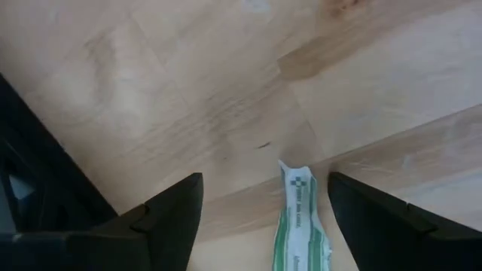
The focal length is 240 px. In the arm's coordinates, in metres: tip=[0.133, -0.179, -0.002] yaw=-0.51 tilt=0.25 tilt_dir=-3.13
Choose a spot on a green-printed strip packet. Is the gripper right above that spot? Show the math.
Green-printed strip packet: at (300, 218)
Where the gripper would land: (266, 175)
Gap right in the image ~ 0.017 m
Gap up in the image ~ -0.016 m
Image right, in the arm's axes = (cos(yaw), sin(yaw)) = (cos(-0.51), sin(-0.51)) = (0.873, -0.488)
Image up, in the arm's axes = (-sin(yaw), cos(yaw)) = (0.488, 0.873)
Move = gap right * image right + gap up * image up = 0.017 * (0.873, -0.488) + (-0.016) * (0.488, 0.873) = (0.007, -0.022) m
Goal = tip + move = (0.133, -0.179) + (0.007, -0.022) = (0.140, -0.201) m
Length of the move = sqrt(0.007**2 + (-0.022)**2) = 0.023 m
Lined up (within 0.02 m)? 0.023 >= 0.02, so no
